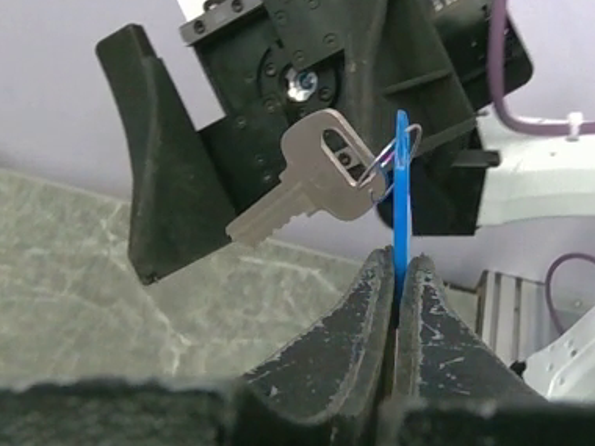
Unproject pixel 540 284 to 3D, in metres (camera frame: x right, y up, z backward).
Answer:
(0.337, -0.086, -0.900)

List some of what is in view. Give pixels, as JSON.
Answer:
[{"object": "flat blue tag", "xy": [400, 207]}, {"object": "silver key", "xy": [306, 176]}, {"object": "small wire keyring", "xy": [385, 158]}]

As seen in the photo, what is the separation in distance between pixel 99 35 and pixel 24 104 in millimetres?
165

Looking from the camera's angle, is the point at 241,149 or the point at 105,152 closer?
the point at 241,149

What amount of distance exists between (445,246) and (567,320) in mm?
191

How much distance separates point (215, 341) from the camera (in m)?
0.80

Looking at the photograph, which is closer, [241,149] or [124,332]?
[241,149]

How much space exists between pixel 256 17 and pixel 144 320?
56.9cm

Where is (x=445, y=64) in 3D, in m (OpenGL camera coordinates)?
(0.057, 0.061, -0.252)

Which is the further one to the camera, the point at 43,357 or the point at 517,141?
the point at 43,357

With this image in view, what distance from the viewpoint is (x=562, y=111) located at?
0.74m

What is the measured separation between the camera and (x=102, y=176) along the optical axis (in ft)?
3.21

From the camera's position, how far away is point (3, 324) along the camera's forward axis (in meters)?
0.79

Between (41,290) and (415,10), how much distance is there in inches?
26.68

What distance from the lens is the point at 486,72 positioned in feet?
1.11

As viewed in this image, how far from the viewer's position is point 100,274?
0.85 metres

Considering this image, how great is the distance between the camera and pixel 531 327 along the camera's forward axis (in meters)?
0.85

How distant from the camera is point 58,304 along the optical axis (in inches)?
32.09
